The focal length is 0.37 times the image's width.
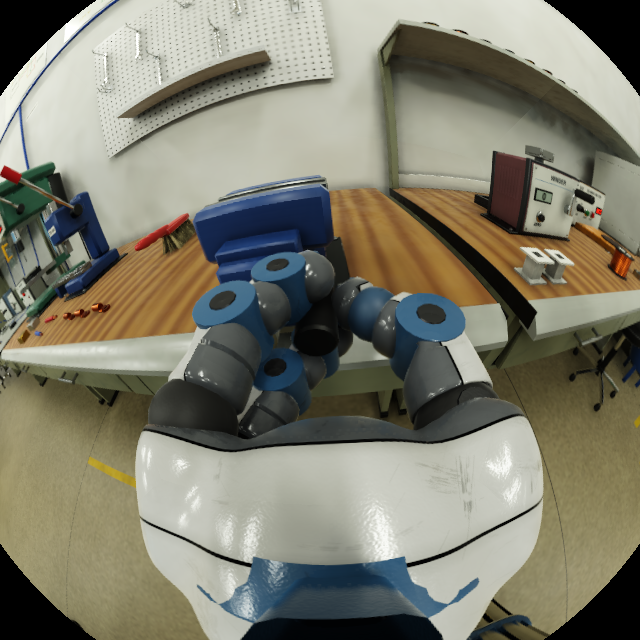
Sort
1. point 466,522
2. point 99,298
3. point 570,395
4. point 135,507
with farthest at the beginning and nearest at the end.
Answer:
point 570,395
point 135,507
point 99,298
point 466,522

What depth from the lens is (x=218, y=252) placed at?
15.1 cm

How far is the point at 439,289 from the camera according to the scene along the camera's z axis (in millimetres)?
232

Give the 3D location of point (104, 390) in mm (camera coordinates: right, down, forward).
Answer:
(-1383, 452, 1011)

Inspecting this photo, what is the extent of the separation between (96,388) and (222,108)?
63.45 inches

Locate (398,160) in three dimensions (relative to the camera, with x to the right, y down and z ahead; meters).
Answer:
(0.265, -0.539, 0.638)

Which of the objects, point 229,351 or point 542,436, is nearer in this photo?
point 229,351

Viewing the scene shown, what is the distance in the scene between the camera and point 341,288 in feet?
0.327

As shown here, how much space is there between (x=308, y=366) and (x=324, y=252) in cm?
18.1

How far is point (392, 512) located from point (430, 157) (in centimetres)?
91.7

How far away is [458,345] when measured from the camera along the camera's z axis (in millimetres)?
62

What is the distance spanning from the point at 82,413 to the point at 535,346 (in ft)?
7.541

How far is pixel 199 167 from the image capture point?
633 mm

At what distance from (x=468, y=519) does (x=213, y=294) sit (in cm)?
8.9

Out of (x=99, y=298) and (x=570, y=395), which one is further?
(x=570, y=395)

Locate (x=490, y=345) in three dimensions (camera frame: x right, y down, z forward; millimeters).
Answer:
(173, 26, 194)

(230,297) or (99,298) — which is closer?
(230,297)

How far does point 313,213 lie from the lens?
15.5 cm

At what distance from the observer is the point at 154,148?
54.9 cm

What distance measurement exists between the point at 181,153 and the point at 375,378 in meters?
0.923

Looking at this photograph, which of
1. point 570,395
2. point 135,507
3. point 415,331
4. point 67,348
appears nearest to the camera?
point 415,331

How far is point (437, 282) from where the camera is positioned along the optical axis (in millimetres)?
242

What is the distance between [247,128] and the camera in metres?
0.562
